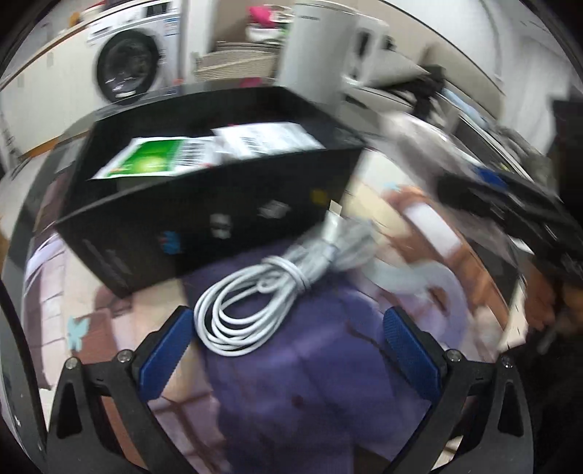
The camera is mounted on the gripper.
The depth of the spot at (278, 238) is 15.9 centimeters.
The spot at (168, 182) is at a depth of 8.0 centimeters.
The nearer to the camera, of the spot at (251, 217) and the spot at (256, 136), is the spot at (251, 217).
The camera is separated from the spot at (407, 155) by 9.6 centimeters.
